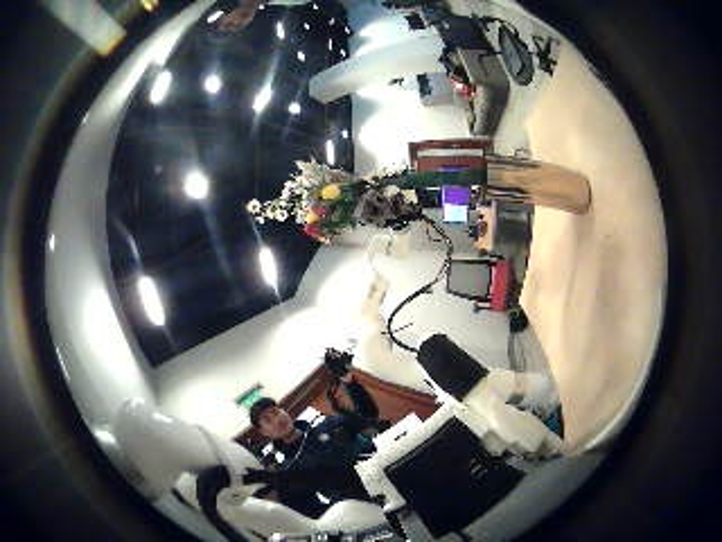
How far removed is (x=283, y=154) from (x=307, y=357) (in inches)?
131.86

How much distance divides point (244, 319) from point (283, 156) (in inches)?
119.56

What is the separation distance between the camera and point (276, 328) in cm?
266.1

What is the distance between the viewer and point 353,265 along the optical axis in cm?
307.2

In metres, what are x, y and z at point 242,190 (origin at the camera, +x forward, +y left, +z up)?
(2.213, 1.723, 1.170)

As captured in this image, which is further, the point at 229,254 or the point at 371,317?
the point at 229,254

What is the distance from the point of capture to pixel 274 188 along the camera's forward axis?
267.9 centimetres

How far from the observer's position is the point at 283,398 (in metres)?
1.526

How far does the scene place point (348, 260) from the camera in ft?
10.443

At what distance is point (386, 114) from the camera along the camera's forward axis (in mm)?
3084

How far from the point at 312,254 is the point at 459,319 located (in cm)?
310.4

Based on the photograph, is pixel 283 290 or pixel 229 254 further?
pixel 283 290

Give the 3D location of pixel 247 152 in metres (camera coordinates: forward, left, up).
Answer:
(2.046, 1.653, 1.758)

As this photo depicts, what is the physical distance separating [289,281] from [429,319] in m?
2.741

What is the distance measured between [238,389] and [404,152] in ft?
16.655

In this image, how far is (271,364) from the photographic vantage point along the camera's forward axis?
6.560ft

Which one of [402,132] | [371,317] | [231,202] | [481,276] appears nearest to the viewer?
[371,317]

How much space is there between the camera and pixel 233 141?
5.886 feet

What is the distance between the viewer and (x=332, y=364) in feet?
2.248

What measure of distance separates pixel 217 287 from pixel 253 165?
199.9 centimetres

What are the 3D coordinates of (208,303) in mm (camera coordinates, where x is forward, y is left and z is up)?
(2139, 2282, -573)

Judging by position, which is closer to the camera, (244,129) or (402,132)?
(244,129)

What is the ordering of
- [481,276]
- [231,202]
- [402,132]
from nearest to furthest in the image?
[481,276], [231,202], [402,132]
